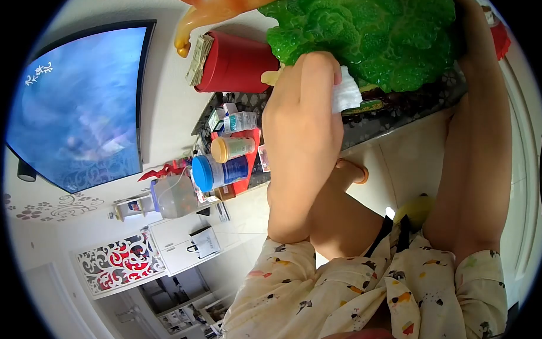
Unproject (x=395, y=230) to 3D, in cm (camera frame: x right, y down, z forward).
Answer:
(33.9, 16.3, 39.1)

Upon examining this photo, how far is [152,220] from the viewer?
76.18 inches

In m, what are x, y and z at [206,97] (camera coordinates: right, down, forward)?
(-0.278, -0.309, 0.696)

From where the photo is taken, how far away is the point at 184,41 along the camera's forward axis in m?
0.138

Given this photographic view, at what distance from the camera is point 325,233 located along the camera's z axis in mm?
388

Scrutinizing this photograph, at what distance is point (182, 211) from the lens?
4.051 feet

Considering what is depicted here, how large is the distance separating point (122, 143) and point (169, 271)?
2.064m

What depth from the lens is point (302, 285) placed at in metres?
0.248

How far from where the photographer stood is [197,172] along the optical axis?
0.583 meters

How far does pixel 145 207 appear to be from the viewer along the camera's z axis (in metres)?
1.888

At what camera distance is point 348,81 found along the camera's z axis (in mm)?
127

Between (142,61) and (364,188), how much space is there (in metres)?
0.889

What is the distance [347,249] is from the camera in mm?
371

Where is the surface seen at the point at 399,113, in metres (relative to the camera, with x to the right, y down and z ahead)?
(0.249, -0.113, 0.277)
